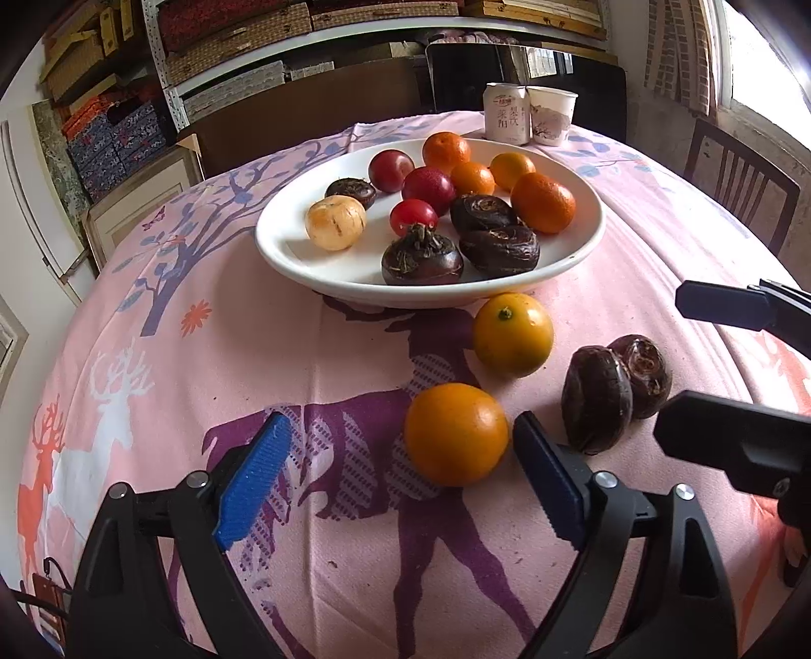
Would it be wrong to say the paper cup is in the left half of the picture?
Yes.

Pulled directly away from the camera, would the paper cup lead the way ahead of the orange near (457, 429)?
Yes.

